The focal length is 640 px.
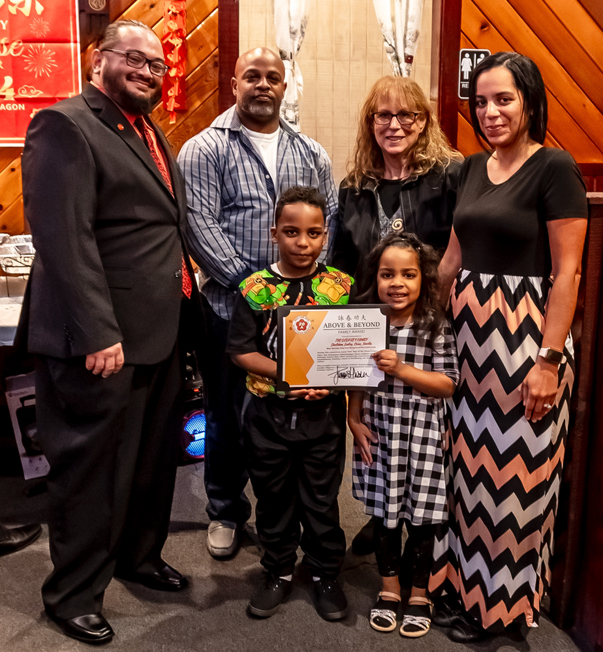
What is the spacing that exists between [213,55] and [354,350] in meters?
2.83

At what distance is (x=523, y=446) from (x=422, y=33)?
3.32 meters

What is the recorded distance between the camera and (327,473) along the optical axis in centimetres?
186

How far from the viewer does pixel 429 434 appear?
5.74 ft

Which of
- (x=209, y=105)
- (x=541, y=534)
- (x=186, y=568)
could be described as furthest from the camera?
(x=209, y=105)

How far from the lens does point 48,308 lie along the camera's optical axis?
5.52ft

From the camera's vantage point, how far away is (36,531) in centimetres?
242

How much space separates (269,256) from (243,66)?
635 millimetres

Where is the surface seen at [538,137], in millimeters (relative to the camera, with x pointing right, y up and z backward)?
(598, 478, -1611)

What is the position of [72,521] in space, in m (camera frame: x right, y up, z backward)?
(-0.63, -0.54, -1.76)

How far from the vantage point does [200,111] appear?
3885mm

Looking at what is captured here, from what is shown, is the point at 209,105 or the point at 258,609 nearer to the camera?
the point at 258,609

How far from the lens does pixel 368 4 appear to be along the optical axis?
13.3 feet

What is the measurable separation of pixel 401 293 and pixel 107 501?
39.5 inches

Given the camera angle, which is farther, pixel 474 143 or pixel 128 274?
pixel 474 143

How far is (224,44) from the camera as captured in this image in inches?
151

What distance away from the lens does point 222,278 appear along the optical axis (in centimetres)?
207

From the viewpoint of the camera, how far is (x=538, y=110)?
158 cm

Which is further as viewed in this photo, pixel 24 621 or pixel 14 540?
pixel 14 540

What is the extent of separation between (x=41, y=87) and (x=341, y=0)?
1.92 meters

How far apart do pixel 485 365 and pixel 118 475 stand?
1.06 m

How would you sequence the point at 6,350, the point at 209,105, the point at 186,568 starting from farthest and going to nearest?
1. the point at 209,105
2. the point at 6,350
3. the point at 186,568

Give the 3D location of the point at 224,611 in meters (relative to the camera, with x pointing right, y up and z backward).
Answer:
(-0.23, -0.86, -1.91)
